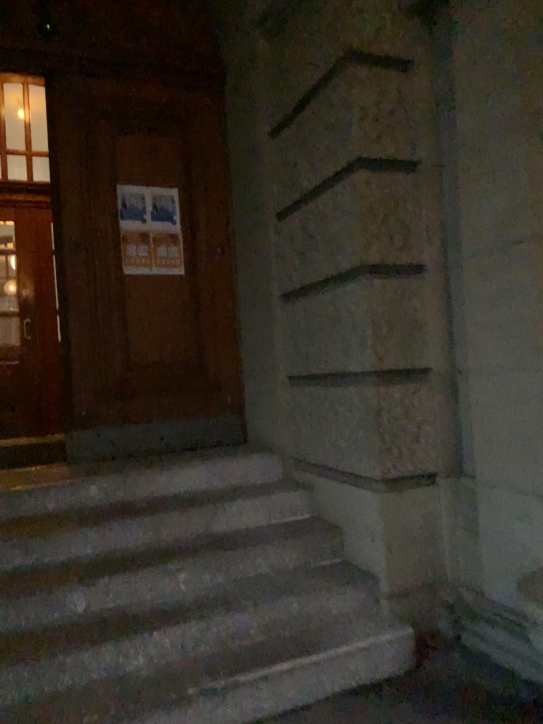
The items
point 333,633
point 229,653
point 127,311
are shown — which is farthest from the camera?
point 127,311

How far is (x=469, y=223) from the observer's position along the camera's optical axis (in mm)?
2643

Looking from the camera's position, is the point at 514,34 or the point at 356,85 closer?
the point at 514,34

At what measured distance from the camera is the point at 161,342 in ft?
13.6

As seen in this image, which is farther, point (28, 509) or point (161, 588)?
point (28, 509)

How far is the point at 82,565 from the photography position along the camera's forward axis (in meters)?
2.77

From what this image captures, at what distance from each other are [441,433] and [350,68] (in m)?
1.86

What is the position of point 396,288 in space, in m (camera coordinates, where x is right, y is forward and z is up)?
(0.61, 2.92, 0.32)

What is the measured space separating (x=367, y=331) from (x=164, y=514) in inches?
56.8

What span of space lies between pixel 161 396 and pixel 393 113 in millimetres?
2310

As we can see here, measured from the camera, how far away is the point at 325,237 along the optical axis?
3.15 meters

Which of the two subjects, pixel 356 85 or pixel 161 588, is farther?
pixel 356 85

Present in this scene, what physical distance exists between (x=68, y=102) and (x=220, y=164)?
3.56ft

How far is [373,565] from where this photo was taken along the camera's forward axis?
9.45ft

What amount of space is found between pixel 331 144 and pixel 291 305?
0.94 m

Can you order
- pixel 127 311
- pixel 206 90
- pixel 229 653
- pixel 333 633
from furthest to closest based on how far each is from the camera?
1. pixel 206 90
2. pixel 127 311
3. pixel 333 633
4. pixel 229 653

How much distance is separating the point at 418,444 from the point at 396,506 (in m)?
0.32

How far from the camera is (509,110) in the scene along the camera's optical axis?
243 cm

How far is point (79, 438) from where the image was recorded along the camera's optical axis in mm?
3867

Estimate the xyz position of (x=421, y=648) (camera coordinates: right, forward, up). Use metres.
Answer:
(0.68, 2.69, -1.32)

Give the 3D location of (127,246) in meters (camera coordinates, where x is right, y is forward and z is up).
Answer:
(-0.97, 4.07, 0.73)

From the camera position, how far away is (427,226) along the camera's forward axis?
299cm

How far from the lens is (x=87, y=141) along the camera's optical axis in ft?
13.1
